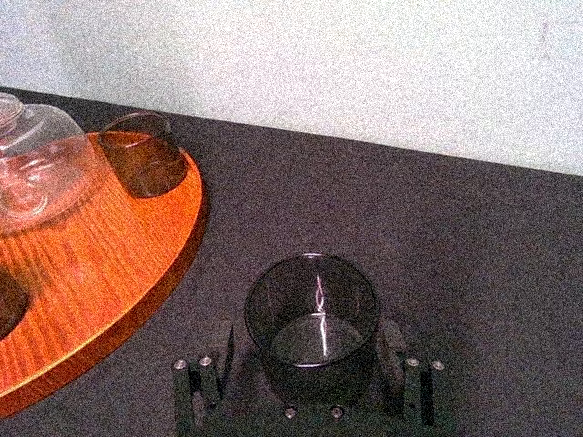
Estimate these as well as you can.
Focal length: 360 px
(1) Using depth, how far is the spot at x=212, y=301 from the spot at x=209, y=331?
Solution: 2.3 cm
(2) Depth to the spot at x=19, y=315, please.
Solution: 25.6 cm
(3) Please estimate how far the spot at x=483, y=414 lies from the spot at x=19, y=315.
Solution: 30.5 cm
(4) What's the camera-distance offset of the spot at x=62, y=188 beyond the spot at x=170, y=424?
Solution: 13.0 cm
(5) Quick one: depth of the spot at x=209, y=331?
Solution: 23.3 cm
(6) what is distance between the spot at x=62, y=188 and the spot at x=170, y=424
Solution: 24.0 cm
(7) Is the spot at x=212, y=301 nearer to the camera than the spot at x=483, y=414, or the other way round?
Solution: the spot at x=483, y=414
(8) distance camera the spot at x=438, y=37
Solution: 29.8 cm
